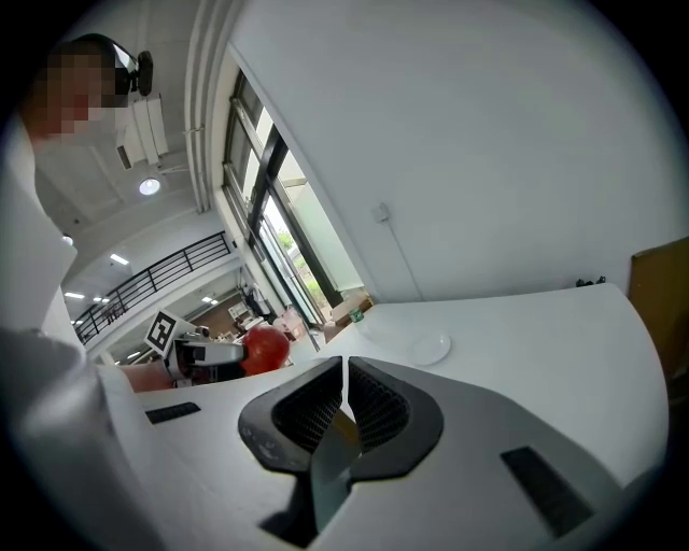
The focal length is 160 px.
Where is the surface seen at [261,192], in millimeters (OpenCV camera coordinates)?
(-1209, -1185, 2025)

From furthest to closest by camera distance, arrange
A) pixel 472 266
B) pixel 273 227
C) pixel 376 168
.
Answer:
pixel 273 227 → pixel 376 168 → pixel 472 266

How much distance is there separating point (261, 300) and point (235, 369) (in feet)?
12.214

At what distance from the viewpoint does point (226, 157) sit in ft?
9.042

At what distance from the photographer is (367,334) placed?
74.2 centimetres

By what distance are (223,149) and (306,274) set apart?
3480mm

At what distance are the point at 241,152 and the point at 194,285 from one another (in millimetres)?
3314

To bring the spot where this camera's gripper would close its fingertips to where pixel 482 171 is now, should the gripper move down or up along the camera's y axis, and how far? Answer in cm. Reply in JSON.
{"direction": "up", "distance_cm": 41.5}

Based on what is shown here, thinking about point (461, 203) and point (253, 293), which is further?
point (253, 293)

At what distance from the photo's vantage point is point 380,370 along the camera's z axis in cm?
8.0

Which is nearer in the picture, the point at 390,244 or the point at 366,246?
the point at 390,244

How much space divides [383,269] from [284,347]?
2.633 ft

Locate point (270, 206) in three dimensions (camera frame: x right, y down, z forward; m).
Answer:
(-1.141, -1.050, 2.241)

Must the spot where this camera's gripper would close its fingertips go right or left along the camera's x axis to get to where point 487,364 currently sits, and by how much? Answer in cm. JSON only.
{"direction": "right", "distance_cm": 34.1}

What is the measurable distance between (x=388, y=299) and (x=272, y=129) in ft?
6.510

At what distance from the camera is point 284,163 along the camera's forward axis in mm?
1649

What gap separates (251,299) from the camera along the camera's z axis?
341.1 centimetres

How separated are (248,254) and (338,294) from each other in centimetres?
295.9

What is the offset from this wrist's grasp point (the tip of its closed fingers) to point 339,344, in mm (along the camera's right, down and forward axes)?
(-24, 300, 676)

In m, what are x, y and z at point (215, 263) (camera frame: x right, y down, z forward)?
(-3.409, -0.314, 3.607)

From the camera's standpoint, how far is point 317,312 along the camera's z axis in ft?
8.524

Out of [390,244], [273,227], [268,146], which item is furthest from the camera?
[273,227]

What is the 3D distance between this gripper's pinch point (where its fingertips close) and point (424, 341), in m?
0.492

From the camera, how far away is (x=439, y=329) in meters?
0.500

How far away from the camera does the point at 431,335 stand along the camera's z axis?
49.5 centimetres

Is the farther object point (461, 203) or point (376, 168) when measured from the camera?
point (376, 168)

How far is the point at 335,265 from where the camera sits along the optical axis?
5.737 ft
